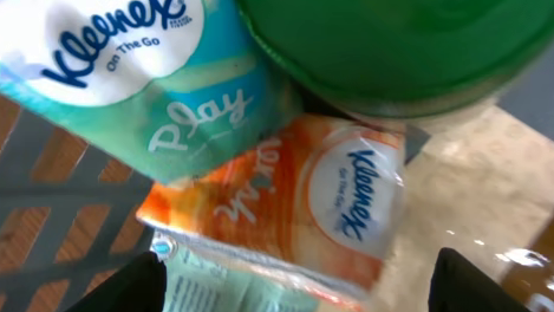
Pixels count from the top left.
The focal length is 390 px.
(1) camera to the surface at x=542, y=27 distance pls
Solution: About 0.058 metres.
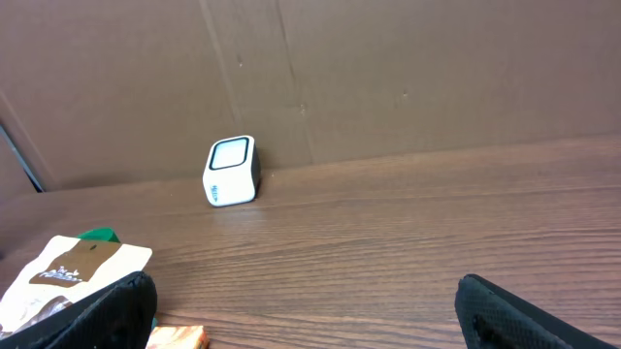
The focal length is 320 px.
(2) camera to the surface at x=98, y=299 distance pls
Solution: About 0.073 metres.
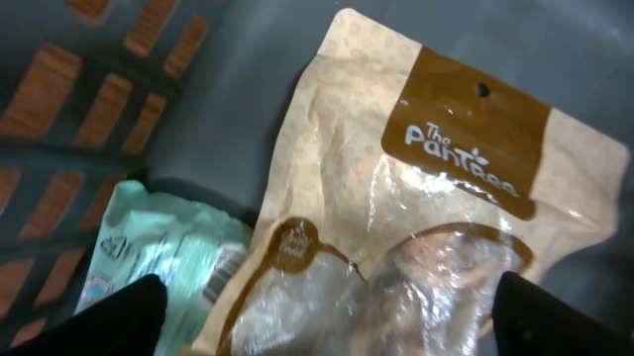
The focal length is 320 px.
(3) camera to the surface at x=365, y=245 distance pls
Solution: About 0.140 metres.
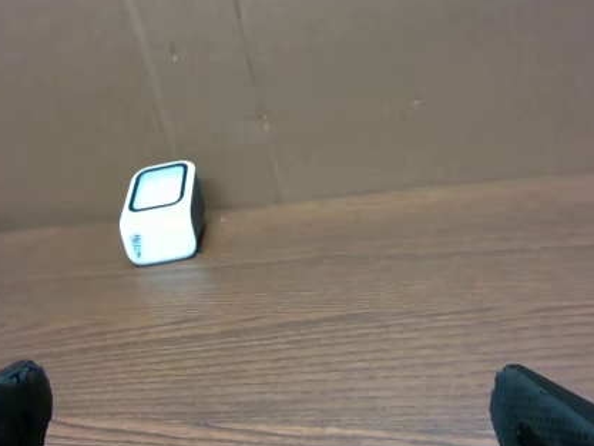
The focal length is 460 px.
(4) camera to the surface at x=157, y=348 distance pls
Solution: About 0.412 metres.
